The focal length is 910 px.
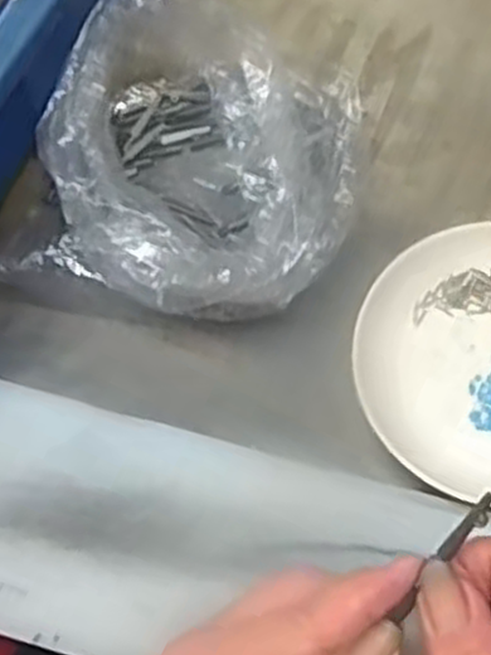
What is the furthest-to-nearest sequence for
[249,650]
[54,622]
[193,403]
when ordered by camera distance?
[193,403] > [54,622] > [249,650]

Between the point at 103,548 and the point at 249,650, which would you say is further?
the point at 103,548

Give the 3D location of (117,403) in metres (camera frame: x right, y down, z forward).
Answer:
(-0.054, 0.032, 0.384)

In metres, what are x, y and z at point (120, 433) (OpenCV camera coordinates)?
(-0.050, 0.043, 0.365)

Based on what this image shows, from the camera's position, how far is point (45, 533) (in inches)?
13.91

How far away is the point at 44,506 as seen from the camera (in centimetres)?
35.6

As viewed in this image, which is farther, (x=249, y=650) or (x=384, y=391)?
(x=384, y=391)

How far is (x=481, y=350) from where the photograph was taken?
37.6 cm

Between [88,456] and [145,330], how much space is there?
62 millimetres

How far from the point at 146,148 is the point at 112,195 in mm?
69

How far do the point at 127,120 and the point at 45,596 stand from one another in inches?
8.43

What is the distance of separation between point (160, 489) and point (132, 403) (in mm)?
43

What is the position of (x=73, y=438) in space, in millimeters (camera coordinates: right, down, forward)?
(-68, 45, 364)

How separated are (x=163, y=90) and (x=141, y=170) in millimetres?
43

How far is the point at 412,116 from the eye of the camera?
42.7cm

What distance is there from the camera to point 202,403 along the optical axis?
379 mm

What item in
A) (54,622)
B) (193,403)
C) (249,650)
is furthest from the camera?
(193,403)

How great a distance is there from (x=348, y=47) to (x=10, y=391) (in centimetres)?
22.6

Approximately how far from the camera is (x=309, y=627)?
0.833 ft

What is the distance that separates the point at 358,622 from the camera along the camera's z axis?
0.840ft

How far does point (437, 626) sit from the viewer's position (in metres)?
0.252

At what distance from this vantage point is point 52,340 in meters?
0.395

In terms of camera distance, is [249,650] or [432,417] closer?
[249,650]
